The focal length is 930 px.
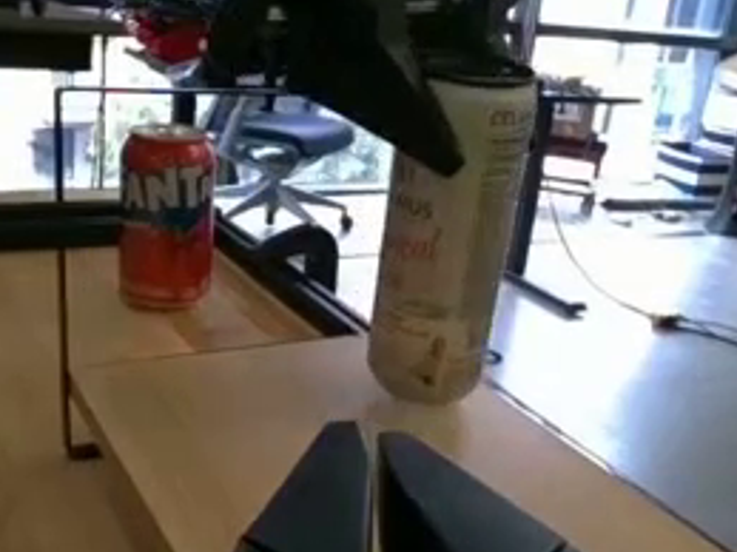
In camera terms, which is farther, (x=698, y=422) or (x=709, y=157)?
(x=709, y=157)

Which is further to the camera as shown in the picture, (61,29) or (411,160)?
(61,29)

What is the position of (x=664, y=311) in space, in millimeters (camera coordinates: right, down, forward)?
(1068, 133, 3442)

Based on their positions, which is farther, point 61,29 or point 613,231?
point 613,231

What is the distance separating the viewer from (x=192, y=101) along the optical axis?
281.3cm

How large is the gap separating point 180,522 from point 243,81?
18.2 cm

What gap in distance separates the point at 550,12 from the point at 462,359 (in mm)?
4676

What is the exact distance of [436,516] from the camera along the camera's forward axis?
0.261ft

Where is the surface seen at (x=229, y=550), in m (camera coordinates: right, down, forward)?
(-0.050, 0.098, 0.323)

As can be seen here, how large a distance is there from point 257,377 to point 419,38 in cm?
18.0

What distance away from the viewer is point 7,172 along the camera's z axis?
11.156 ft

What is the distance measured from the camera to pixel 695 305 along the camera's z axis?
11.513 ft

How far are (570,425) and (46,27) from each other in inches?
71.47

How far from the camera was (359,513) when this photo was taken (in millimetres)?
79

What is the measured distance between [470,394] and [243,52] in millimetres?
209

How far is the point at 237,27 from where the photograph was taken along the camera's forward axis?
36.1 centimetres

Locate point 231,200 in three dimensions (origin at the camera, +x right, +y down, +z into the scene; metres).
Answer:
(-0.559, -0.302, 3.707)

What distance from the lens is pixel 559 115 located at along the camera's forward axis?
4.207m

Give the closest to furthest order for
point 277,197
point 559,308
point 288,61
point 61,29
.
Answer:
1. point 288,61
2. point 61,29
3. point 559,308
4. point 277,197

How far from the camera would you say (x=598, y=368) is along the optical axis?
113.86 inches

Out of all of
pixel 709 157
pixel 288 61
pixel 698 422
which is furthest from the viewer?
pixel 709 157

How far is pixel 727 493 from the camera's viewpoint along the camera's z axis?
2.242m

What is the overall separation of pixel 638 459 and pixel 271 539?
2.432m
